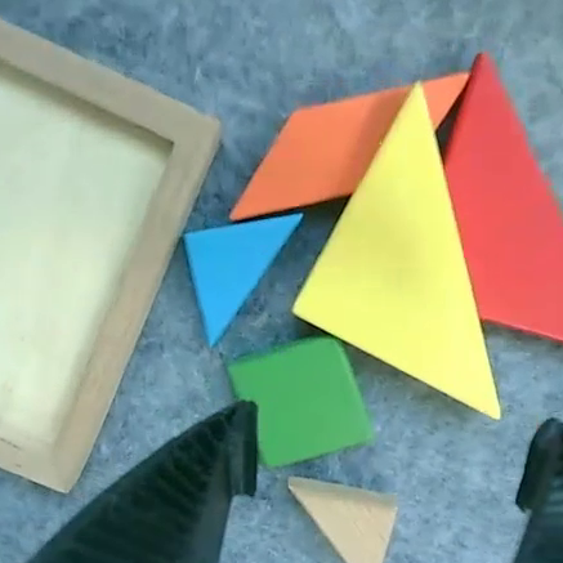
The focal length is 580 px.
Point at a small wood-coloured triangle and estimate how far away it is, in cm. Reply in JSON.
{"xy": [354, 522], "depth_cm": 18.0}
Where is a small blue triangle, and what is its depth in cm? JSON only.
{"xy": [233, 264], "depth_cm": 16.5}
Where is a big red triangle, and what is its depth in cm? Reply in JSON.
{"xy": [523, 246], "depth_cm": 16.4}
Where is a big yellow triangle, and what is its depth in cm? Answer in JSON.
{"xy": [407, 271], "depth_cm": 15.9}
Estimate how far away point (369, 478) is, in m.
0.186
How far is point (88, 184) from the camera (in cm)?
16.6
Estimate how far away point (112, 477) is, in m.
0.185
